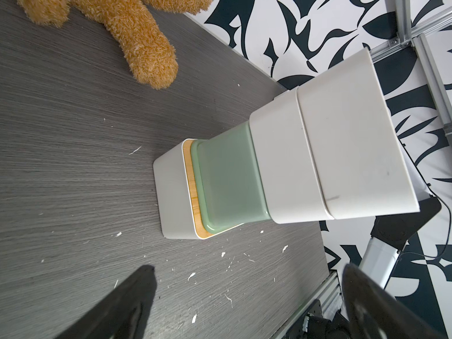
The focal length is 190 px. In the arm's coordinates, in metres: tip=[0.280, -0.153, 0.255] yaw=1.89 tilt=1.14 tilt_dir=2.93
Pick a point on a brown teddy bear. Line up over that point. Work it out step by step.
Brown teddy bear: at (125, 17)
Spot straight below the gripper: (101, 268)
Gap right in the picture ≈ -0.069 m, ignoring height (the point only appears right of the landing spot because of the viewpoint)
Gap up in the picture ≈ 0.295 m
Picture right, in the arm's axes = (cos(yaw), sin(yaw)) = (cos(1.89), sin(1.89)) = (-0.314, 0.949)
Picture up, in the arm's axes = (-sin(yaw), cos(yaw)) = (-0.949, -0.314)
Move = gap right · picture right + gap up · picture up = -0.069 · (-0.314, 0.949) + 0.295 · (-0.949, -0.314) = (-0.258, -0.158) m
Target = tip + move = (0.280, -0.153) + (-0.258, -0.158) = (0.022, -0.311) m
Distance to move = √((-0.258)² + (-0.158)²) = 0.303 m
Lined up to begin with (within 0.02 m)? 0.303 ≥ 0.02, so no
